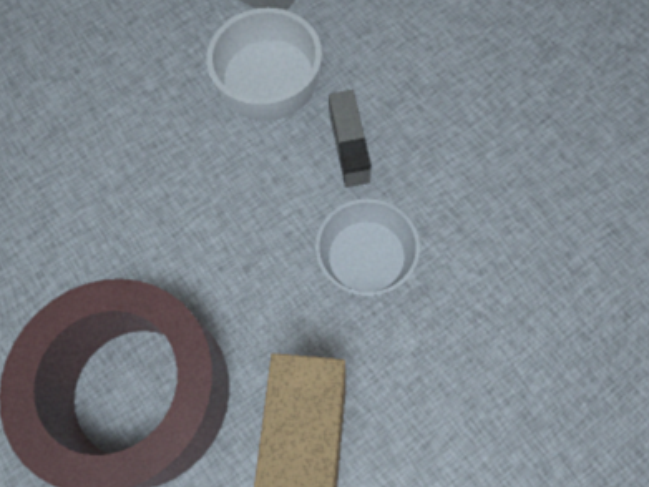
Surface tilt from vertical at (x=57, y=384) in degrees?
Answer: 0 degrees
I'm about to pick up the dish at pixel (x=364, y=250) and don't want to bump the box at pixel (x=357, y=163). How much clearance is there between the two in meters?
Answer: 0.020 metres
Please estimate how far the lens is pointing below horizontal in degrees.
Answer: 68 degrees
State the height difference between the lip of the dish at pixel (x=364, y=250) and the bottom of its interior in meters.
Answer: 0.017 metres
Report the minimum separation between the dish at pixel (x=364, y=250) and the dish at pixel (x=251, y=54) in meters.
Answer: 0.083 metres
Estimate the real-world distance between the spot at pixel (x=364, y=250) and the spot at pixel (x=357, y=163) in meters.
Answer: 0.054 metres
